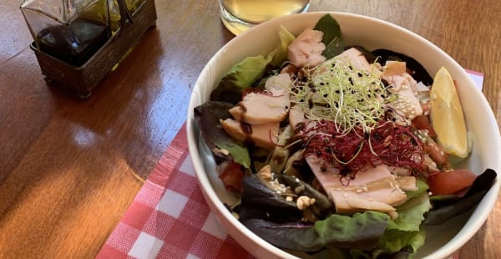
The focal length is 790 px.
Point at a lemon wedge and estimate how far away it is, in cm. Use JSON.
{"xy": [447, 115], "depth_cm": 55.6}
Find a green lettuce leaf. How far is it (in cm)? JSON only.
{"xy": [240, 78], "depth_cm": 56.7}
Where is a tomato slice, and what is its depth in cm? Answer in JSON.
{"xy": [450, 181], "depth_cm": 52.6}
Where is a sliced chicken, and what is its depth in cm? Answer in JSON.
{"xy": [361, 188], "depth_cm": 51.5}
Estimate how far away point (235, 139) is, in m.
0.542
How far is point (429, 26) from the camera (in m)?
0.707
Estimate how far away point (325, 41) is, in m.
0.601
